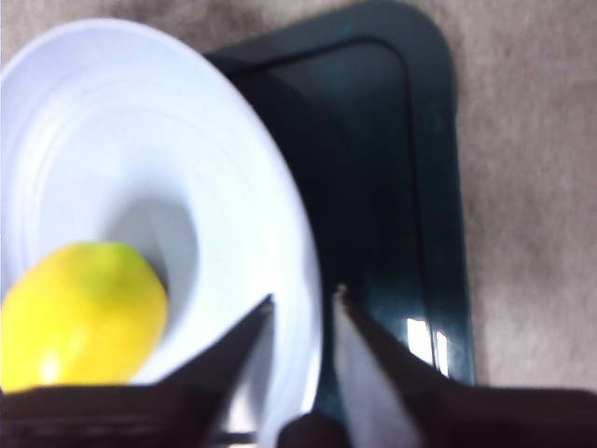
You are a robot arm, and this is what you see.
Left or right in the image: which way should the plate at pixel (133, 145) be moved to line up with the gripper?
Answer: right
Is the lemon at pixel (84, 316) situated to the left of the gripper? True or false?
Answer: true
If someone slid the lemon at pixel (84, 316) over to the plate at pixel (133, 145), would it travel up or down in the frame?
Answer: up
